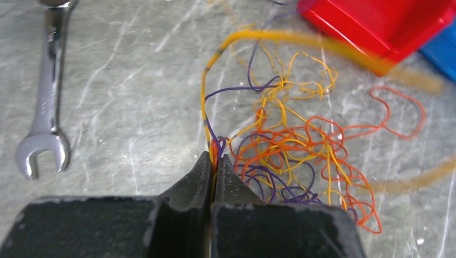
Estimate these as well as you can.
> Where should a robot be, right or left of the glossy red plastic bin at (x=386, y=27), to pull it away from the side edge of the picture it's nearest?
a. right
b. left
b
> Stitching this image onto the left end of a panorama, would the glossy red plastic bin at (x=386, y=27) sit nearer the stitch line than the far edge?
a. no
b. yes
b
